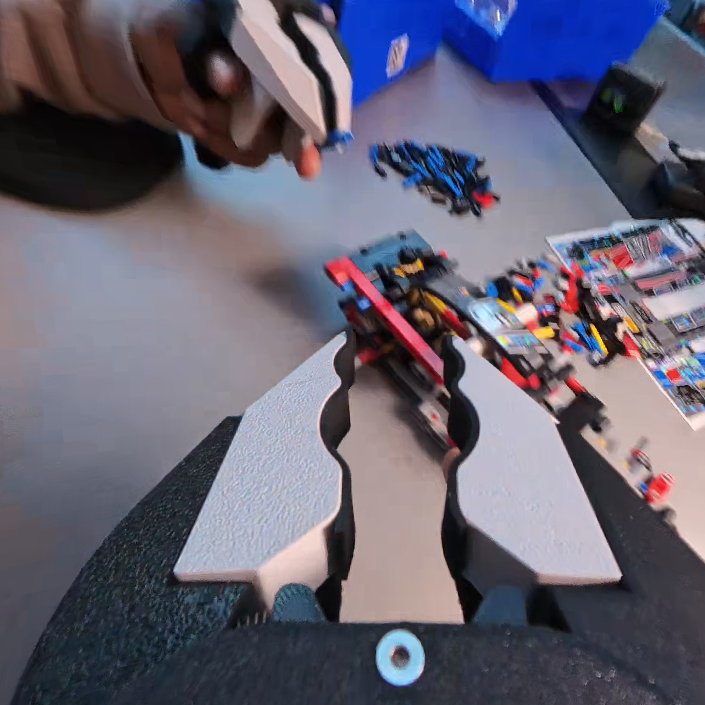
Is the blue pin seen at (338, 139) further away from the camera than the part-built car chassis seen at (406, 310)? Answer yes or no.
no

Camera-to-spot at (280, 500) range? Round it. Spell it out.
three inches

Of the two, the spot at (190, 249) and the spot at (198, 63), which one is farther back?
the spot at (190, 249)

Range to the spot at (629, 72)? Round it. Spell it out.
nineteen inches

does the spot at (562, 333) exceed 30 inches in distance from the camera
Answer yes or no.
no

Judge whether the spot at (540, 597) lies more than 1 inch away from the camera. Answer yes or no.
yes

